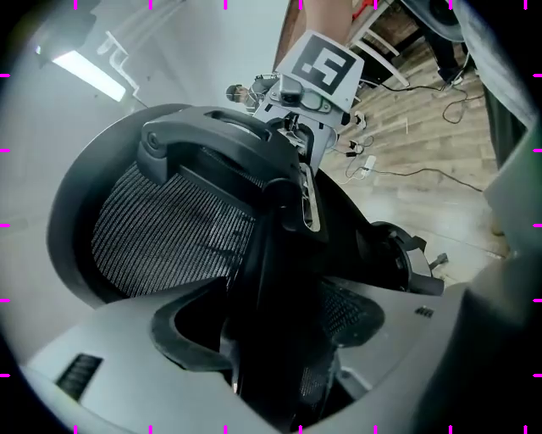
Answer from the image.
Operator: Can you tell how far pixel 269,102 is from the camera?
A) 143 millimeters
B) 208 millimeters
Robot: A
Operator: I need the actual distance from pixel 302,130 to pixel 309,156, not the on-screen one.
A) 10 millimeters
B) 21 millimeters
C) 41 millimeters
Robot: C
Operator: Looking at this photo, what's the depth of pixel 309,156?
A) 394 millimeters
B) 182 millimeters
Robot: B
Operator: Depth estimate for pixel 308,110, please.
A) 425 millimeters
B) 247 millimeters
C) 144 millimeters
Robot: C
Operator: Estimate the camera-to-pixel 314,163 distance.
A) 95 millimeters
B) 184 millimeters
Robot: B
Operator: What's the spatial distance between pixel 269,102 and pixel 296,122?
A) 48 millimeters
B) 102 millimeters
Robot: A
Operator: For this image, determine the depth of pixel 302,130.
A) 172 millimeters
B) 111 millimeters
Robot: A
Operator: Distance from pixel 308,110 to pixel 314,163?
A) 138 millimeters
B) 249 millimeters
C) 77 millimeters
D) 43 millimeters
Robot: C
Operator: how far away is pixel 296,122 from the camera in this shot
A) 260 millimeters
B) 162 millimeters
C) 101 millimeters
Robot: B
